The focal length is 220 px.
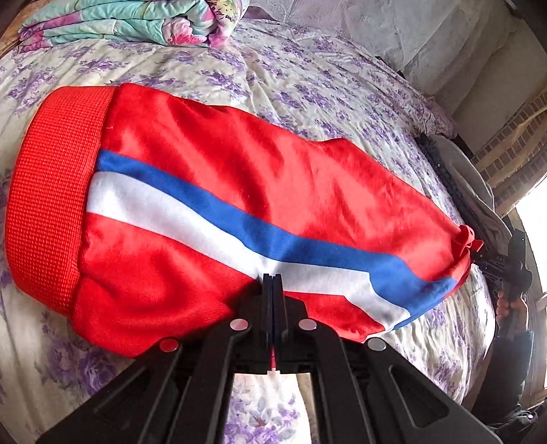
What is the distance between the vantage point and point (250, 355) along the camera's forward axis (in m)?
0.06

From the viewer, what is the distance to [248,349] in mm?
64

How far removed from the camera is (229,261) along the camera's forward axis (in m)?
0.10

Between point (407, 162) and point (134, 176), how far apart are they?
48.3cm

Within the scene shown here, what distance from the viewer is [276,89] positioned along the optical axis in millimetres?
271

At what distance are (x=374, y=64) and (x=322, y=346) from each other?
2.669 ft

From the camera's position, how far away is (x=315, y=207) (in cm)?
14.3

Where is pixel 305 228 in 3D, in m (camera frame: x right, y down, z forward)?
(0.020, 0.004, 0.136)

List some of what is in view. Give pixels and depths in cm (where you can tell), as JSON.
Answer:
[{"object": "red pants", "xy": [234, 208], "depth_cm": 10.6}, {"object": "window", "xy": [542, 279]}, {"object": "purple-flowered bedsheet", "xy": [234, 72], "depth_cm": 22.7}]

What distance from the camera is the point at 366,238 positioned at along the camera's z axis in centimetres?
16.7

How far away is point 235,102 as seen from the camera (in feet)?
0.61

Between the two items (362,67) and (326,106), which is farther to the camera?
(362,67)

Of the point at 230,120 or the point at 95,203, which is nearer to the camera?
the point at 95,203

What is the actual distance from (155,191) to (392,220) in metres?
0.21

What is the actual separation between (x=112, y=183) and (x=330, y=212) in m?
0.13

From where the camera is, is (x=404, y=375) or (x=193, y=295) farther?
(x=193, y=295)

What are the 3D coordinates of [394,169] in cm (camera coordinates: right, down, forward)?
(19.3, -8.4, 30.9)

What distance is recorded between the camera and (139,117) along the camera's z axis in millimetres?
75
